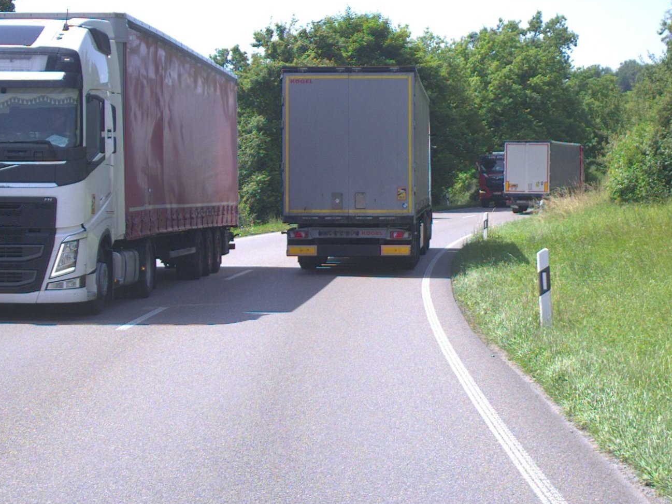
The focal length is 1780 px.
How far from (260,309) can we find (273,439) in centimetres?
1263

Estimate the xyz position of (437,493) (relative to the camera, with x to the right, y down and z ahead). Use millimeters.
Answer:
(531, 1258, 9320)

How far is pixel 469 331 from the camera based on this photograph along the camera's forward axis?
20.5 meters

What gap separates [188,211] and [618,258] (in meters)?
8.11

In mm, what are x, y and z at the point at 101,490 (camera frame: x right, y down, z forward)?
(-1227, 1238, 9293)

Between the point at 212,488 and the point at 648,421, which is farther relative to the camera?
the point at 648,421

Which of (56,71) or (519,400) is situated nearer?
(519,400)

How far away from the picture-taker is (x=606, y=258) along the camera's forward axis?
104ft

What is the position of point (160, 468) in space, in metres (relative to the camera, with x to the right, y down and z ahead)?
(-1.00, 1.22, 10.10)

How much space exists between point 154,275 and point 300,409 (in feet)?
42.8

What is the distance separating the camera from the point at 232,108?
3418 cm

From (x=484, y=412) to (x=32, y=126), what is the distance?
12796 mm

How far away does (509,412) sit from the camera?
12.8 meters

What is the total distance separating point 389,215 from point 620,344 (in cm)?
1633

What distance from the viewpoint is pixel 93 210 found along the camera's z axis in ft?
74.0

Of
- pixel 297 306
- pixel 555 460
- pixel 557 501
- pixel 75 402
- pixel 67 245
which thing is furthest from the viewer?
pixel 297 306

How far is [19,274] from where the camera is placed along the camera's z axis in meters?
22.7

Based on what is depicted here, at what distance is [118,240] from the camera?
22915mm

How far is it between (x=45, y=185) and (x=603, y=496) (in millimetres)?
14397

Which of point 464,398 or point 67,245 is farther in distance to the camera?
point 67,245

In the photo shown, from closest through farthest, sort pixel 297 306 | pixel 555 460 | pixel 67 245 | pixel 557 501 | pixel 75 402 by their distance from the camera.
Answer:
pixel 557 501 < pixel 555 460 < pixel 75 402 < pixel 67 245 < pixel 297 306

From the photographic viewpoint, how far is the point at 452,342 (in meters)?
18.9

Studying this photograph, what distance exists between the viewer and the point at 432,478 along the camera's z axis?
9.79 meters
